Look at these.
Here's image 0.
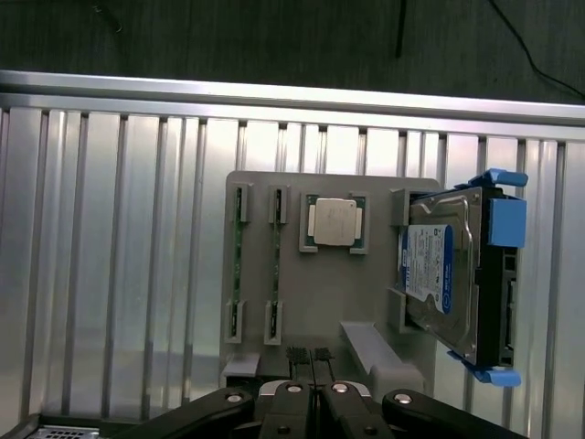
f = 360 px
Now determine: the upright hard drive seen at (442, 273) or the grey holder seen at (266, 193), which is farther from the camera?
The grey holder lies farther out.

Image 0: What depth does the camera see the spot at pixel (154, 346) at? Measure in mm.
The spot at pixel (154, 346) sits about 354 millimeters away.

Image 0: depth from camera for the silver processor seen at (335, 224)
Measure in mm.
About 334 millimeters.

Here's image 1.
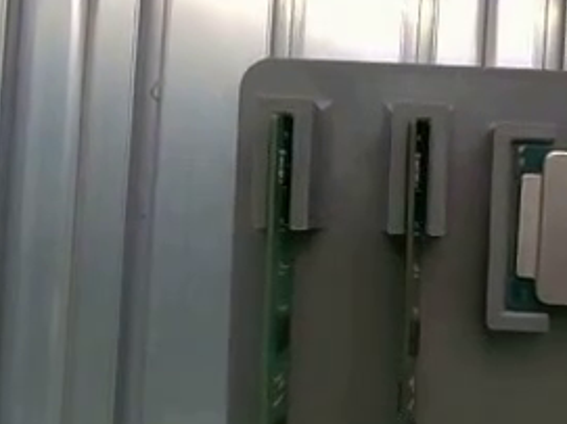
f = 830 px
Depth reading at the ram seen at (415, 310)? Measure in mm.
Somewhere near 227 millimeters.

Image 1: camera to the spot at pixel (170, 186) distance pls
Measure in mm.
The depth is 252 millimeters.

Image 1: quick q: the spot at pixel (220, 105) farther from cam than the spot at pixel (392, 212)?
Yes

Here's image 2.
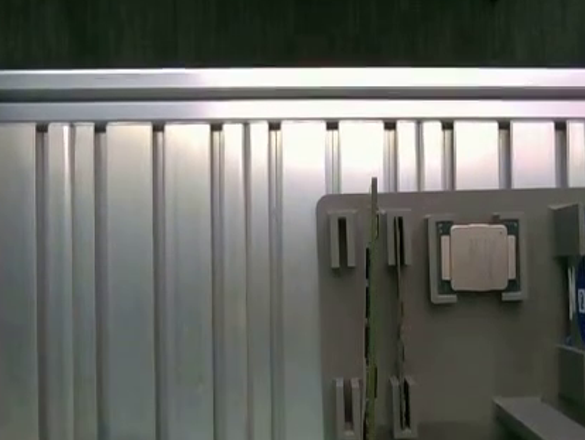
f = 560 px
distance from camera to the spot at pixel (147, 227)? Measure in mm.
About 390 millimeters.

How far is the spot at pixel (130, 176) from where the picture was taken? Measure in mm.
It's roughly 394 millimeters from the lens.

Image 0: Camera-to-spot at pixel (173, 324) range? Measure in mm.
Maybe 354 millimeters.

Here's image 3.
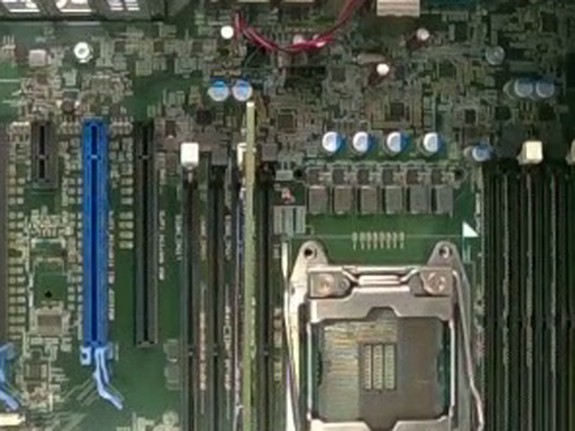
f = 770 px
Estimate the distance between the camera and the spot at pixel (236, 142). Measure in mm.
Roughly 314 millimeters from the viewpoint.

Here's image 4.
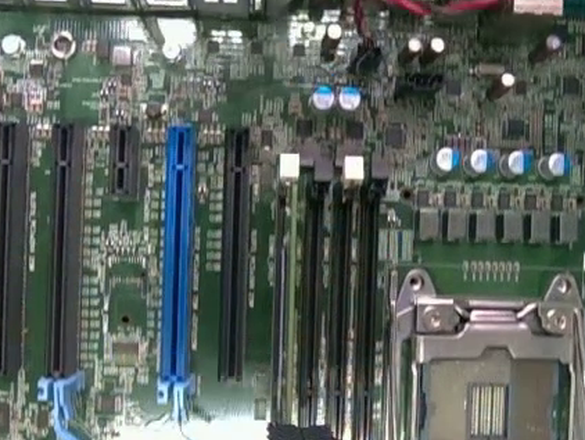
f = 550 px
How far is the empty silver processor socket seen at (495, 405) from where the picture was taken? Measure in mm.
Its depth is about 201 millimeters.

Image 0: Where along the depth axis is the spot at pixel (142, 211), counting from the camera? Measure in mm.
Looks like 356 millimeters.

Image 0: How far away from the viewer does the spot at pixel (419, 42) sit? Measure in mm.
1222 millimeters, roughly.

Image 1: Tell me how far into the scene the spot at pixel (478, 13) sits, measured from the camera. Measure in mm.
Its depth is about 243 millimeters.

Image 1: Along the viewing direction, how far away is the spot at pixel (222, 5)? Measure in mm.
Looks like 252 millimeters.

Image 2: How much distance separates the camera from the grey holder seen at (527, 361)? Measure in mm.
I'd say 358 millimeters.

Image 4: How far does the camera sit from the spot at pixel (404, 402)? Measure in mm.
I'd say 200 millimeters.

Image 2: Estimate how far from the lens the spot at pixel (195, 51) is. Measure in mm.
That's 1280 millimeters.

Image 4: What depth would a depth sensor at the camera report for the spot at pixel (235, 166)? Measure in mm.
Around 194 millimeters.

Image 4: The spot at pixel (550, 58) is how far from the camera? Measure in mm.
It's roughly 210 millimeters from the lens.

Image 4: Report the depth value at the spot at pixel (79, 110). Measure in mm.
It's roughly 200 millimeters from the lens.

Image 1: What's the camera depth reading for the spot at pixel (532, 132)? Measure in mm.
I'd say 222 millimeters.

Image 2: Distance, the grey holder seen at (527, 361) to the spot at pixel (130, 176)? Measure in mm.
They're about 299 millimeters apart.

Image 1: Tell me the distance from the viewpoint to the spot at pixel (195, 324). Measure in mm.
It's roughly 249 millimeters from the lens.

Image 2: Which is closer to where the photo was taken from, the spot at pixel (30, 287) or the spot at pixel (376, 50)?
The closer one is the spot at pixel (30, 287).

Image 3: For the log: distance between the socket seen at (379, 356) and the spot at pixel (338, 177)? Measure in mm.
Estimated: 75 millimeters.

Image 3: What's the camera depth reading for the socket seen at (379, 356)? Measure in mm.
It's about 319 millimeters away.

